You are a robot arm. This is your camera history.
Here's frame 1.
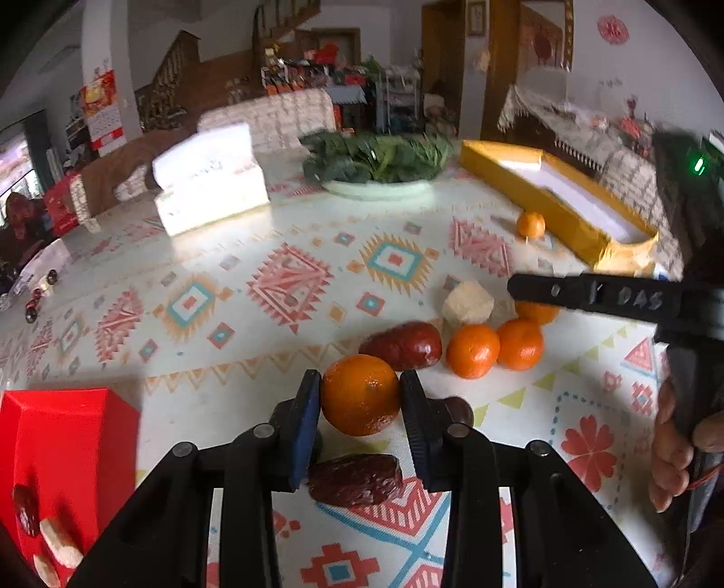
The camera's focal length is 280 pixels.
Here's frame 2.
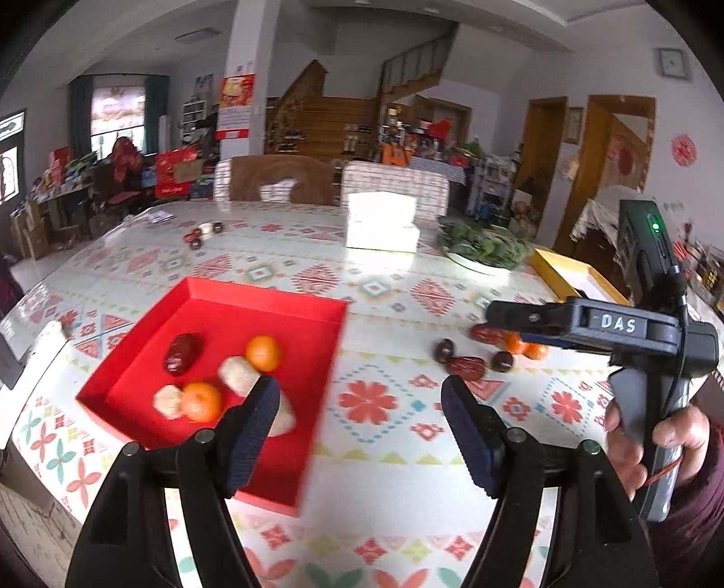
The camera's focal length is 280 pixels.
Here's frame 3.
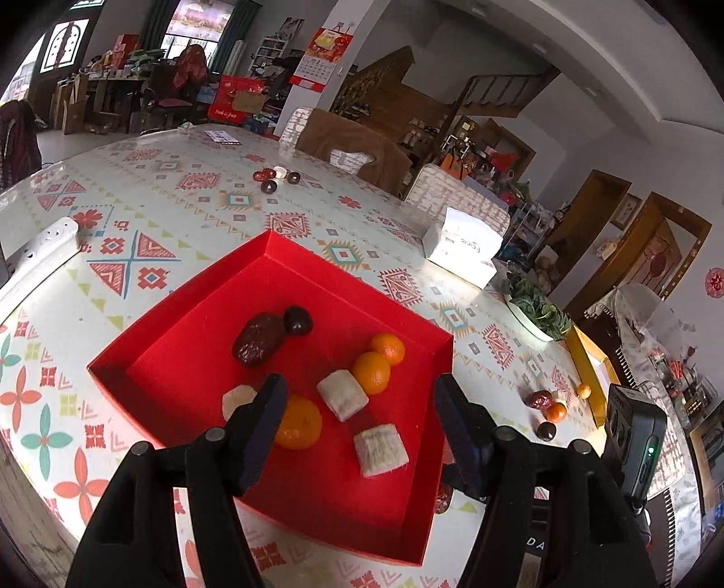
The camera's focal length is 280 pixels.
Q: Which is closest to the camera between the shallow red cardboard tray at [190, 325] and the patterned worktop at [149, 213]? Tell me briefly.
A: The shallow red cardboard tray, it seems.
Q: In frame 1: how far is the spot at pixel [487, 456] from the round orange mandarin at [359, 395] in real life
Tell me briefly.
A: Approximately 6.0 cm.
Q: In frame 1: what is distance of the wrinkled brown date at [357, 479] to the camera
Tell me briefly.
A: I'd estimate 10.2 cm.
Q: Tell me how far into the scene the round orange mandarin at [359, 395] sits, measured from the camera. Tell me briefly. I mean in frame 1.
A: Maybe 10.9 cm.
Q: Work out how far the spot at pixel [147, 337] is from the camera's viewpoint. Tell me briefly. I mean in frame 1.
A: 18.3 cm, roughly.
